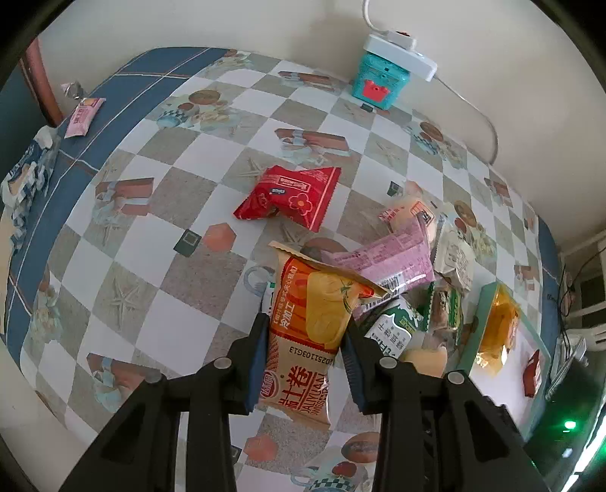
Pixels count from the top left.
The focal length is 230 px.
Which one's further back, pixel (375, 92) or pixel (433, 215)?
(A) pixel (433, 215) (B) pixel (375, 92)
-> B
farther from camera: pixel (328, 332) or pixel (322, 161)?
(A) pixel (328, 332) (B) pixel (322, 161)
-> B
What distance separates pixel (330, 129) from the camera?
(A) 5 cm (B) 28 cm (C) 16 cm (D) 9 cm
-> B
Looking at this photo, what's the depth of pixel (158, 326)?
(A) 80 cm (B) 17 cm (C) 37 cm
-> B
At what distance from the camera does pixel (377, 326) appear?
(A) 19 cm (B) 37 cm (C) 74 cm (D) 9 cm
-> A
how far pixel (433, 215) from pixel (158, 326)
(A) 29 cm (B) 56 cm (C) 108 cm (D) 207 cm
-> A
